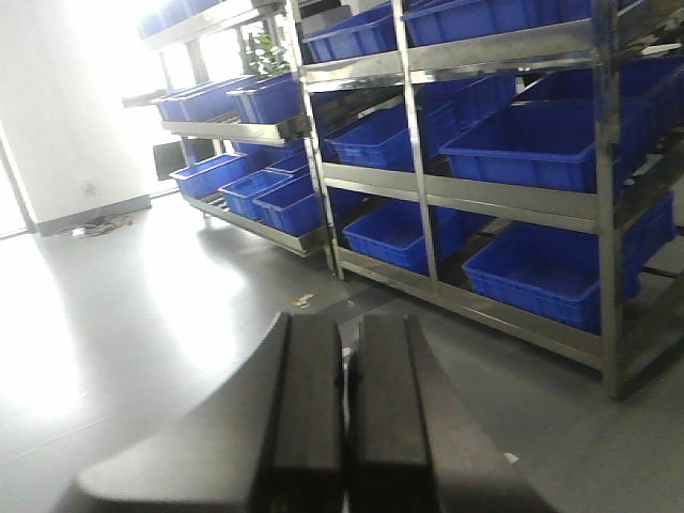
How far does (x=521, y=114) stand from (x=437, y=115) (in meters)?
0.340

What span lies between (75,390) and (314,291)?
39.75 inches

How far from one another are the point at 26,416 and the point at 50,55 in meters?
3.163

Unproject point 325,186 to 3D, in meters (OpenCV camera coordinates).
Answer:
(-0.028, -0.201, 2.296)

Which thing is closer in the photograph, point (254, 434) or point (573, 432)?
point (254, 434)

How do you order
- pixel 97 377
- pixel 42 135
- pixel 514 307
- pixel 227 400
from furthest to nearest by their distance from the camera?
pixel 42 135 → pixel 97 377 → pixel 514 307 → pixel 227 400

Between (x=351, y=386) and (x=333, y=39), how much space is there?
193.1 cm

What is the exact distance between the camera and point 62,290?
2935 mm

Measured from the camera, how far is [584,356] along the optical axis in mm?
1479

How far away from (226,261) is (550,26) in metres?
2.124

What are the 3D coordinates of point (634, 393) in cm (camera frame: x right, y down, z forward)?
(83.2, 44.5, 147.0)

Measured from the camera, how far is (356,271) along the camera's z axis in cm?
229.8

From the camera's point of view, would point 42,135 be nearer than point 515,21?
No

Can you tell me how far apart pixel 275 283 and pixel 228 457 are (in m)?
2.486

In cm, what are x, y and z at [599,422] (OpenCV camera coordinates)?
(69.4, 49.5, 138.8)

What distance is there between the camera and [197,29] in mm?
2492

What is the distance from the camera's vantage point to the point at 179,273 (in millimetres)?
2881

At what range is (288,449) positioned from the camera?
73mm

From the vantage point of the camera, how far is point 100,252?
3502 millimetres

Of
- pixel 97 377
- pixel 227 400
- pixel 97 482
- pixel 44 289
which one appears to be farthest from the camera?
pixel 44 289

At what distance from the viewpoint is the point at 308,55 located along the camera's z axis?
2094 millimetres

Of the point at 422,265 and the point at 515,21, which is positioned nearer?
the point at 515,21

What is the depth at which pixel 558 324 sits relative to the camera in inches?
59.58
